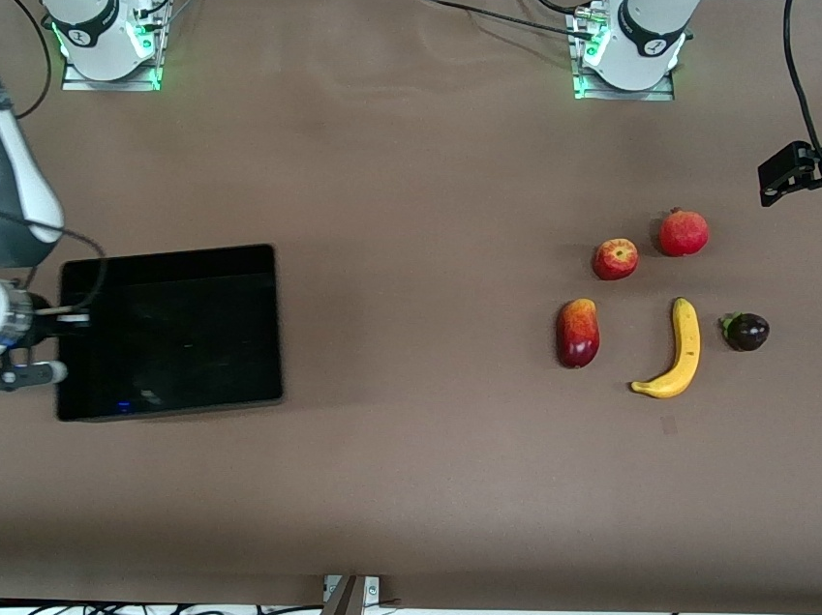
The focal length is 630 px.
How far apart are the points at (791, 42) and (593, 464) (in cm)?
98.2
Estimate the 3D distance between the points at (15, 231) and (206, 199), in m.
0.548
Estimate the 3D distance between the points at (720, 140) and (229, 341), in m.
0.996
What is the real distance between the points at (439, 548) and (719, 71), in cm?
108.0
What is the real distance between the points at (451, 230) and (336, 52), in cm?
44.6
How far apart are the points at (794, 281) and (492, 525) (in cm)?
69.8
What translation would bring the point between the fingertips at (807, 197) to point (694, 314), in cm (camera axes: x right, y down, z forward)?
7.0, 13.5, 37.1
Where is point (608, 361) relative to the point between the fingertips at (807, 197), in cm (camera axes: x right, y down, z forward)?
-7.1, 21.4, 38.3
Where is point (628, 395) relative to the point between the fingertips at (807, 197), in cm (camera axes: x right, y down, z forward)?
-4.5, 26.9, 36.2
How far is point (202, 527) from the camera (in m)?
0.994
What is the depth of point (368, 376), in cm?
106.9
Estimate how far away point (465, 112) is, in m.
1.241
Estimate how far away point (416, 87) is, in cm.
125.1
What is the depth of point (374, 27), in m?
1.294
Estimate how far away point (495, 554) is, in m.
0.981
